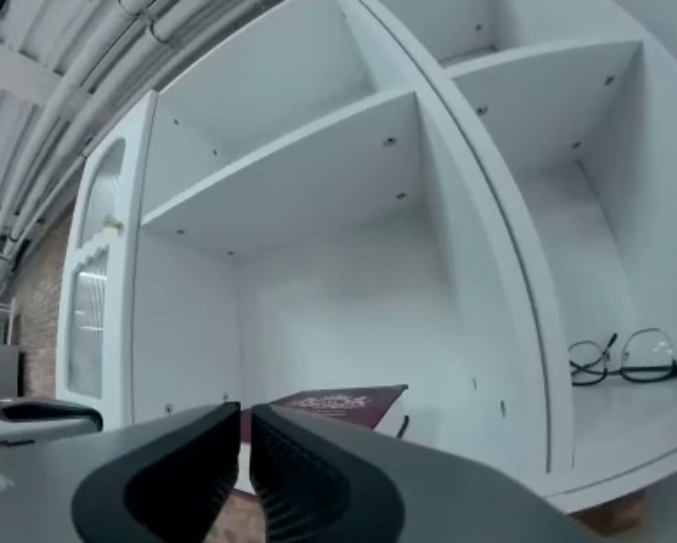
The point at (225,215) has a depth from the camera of 34.6 cm.
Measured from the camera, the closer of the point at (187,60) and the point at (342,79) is the point at (342,79).
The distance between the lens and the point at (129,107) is 83.2 cm.
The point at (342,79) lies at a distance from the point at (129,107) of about 104.5 cm.
